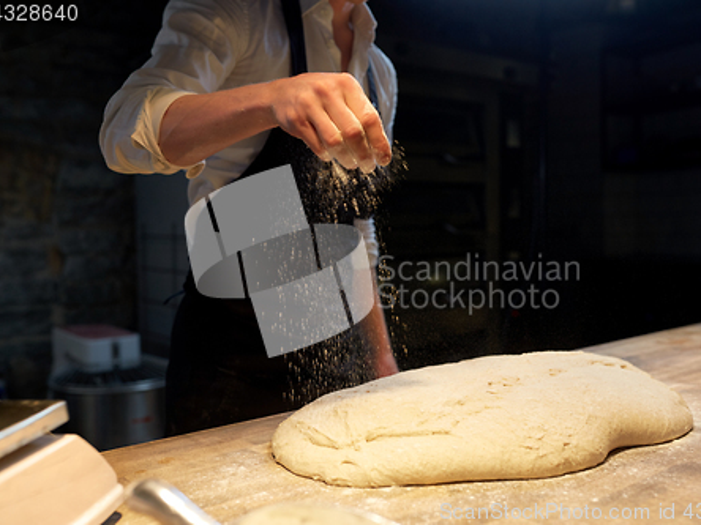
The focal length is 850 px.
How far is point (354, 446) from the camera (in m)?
1.055
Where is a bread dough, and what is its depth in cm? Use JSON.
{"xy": [480, 421], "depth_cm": 108.6}
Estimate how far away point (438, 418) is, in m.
1.088
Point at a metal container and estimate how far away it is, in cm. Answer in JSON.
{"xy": [114, 404], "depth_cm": 194.6}
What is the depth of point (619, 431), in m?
1.106
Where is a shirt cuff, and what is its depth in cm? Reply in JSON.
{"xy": [153, 130], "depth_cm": 112.8}
